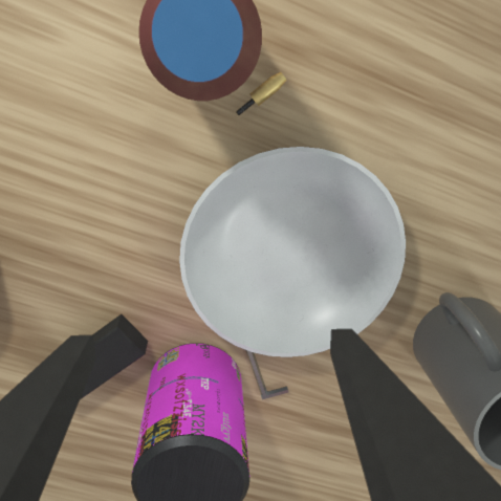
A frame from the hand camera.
The approach-axis offset between the TCP and the can is four inches.
Relative to where the gripper currently aims, the can lies one inch to the left and five inches down.
In the left-right direction, the plug is displaced from the claw by one inch to the right.
Compared with the jaws, the hex key is off to the right.
